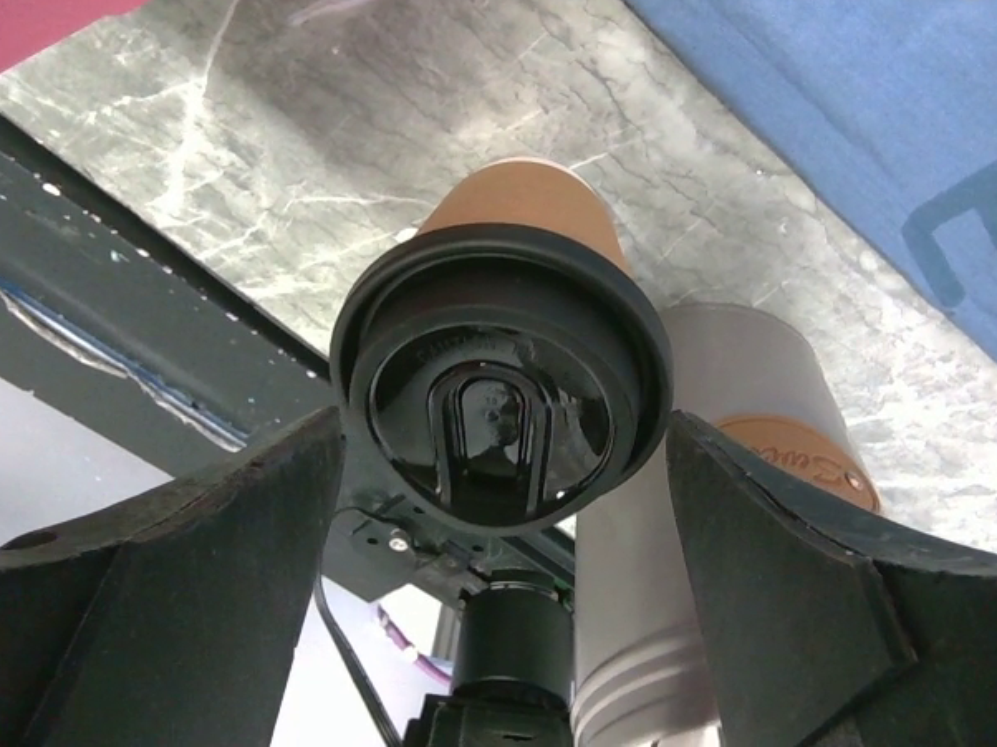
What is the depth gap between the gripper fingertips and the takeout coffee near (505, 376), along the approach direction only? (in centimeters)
0.9 centimeters
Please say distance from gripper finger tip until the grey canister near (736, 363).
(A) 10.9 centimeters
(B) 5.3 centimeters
A
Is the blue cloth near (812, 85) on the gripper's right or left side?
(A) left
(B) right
B
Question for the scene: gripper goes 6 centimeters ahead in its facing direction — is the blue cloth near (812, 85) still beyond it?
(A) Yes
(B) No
A
